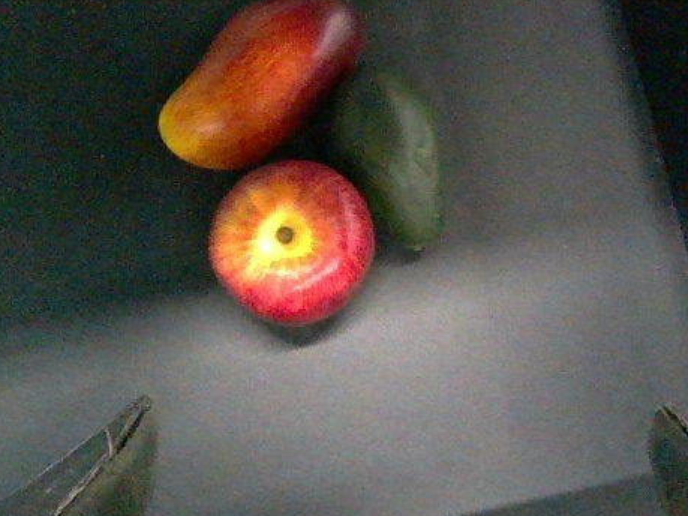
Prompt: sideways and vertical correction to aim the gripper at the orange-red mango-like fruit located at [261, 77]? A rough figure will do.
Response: Left: 52 mm and up: 16 mm

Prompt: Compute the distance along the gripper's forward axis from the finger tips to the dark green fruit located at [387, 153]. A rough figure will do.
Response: About 197 mm

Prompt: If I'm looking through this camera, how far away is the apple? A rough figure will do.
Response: About 254 mm

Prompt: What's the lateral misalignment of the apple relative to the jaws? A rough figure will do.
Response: Left: 35 mm

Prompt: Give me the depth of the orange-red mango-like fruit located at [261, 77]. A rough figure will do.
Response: About 278 mm

